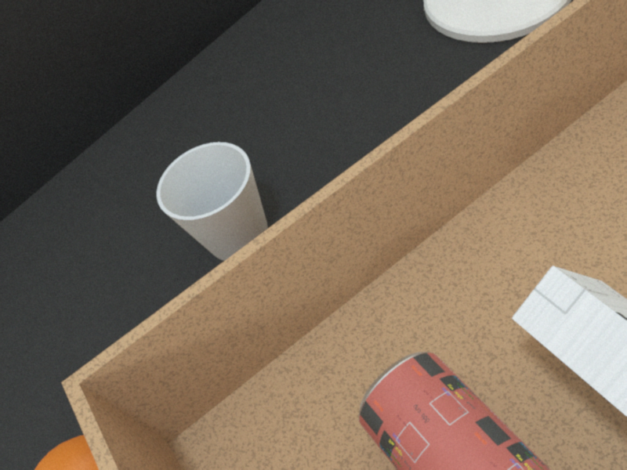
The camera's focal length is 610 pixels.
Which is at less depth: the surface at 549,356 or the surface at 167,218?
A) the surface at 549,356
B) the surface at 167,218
A
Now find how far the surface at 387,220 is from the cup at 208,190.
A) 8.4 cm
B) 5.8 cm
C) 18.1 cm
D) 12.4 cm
C
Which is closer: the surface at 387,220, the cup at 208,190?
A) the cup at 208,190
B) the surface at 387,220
B
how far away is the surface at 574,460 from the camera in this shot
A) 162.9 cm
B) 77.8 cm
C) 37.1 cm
C
